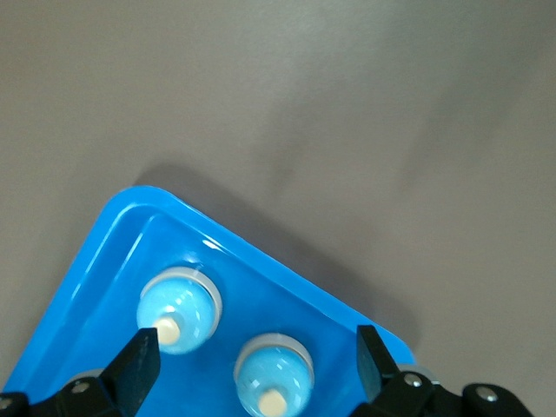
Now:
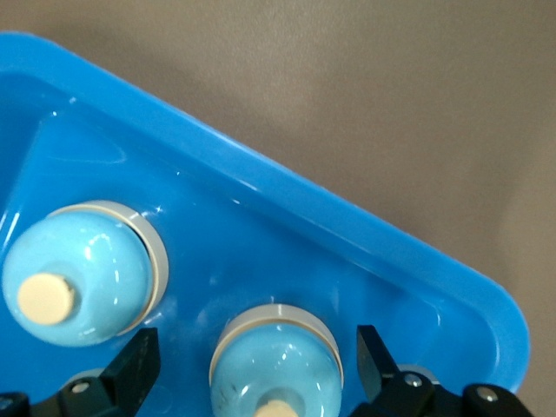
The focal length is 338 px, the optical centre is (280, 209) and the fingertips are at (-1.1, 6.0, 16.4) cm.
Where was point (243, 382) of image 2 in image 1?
[256, 379]
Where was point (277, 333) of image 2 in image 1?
[276, 352]
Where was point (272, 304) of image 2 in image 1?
[274, 332]
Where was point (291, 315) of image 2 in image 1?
[285, 342]
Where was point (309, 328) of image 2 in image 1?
[295, 351]
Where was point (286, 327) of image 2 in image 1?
[281, 349]
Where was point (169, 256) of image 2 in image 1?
[222, 298]
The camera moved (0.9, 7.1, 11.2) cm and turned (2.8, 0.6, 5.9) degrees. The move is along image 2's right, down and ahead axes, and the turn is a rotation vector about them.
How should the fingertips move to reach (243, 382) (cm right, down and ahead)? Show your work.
Same point in image 1: (256, 379)
Lens distortion: small
Without the rotation = (256, 379) rotated by (-2.8, -0.6, -5.9) degrees = (271, 402)
Parallax in x = 271 − 243 = 28 px
Pixels from centre = 271 − 280 = -9 px
Depth = (focal length × move right − pixels from centre × move ahead) ÷ parallax = (338 × 0.9 − (-9) × 11.2) ÷ 28 = (304.2 − (-100.8)) ÷ 28 = 405 ÷ 28 = 14.5 cm
Right of the camera = (x − centre x) × depth ÷ focal length = (243 − 280) × 14.5 ÷ 338 = -1.6 cm
Down from the camera = (y − centre y) × depth ÷ focal length = (382 − 209) × 14.5 ÷ 338 = 7.4 cm
From the fingertips = (right, down, depth) − fingertips = (-1.6, 7.4, 14.5) − (-1.1, 6.0, 16.4) = (-0.5, 1.4, -1.9) cm
Would closing now pinch that exact spot? maybe
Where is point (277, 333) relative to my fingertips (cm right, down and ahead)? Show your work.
Same point in image 1: (276, 352)
Lens distortion: small
Without the rotation = (276, 352) rotated by (-2.8, -0.6, -5.9) degrees = (288, 372)
Parallax in y = 372 − 333 = 39 px
Pixels from centre = 372 − 209 = 163 px
Depth = (focal length × move down − pixels from centre × move ahead) ÷ parallax = (338 × 7.1 − 163 × 11.2) ÷ 39 = (2399.8 − 1825.6) ÷ 39 = 574.2 ÷ 39 = 14.7 cm
Right of the camera = (x − centre x) × depth ÷ focal length = (277 − 280) × 14.7 ÷ 338 = -0.1 cm
Down from the camera = (y − centre y) × depth ÷ focal length = (333 − 209) × 14.7 ÷ 338 = 5.4 cm
From the fingertips = (right, down, depth) − fingertips = (-0.1, 5.4, 14.7) − (-1.1, 6.0, 16.4) = (1.0, -0.6, -1.7) cm
Would closing now pinch that exact spot? yes
